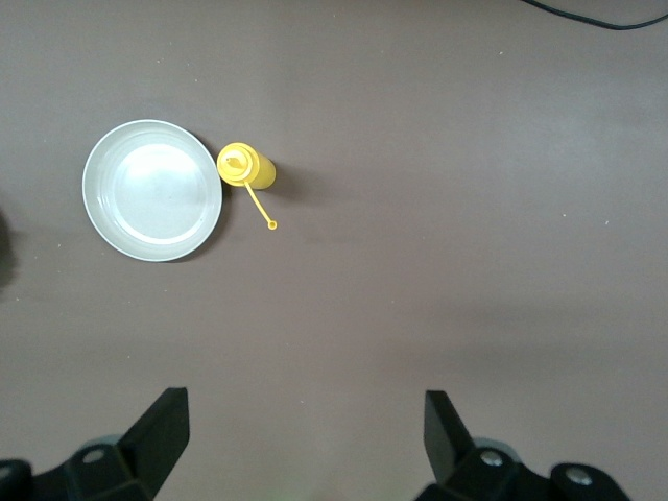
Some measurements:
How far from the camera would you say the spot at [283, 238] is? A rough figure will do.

0.60 m

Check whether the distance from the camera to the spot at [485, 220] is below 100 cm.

yes

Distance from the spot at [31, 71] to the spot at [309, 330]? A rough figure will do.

0.55 m

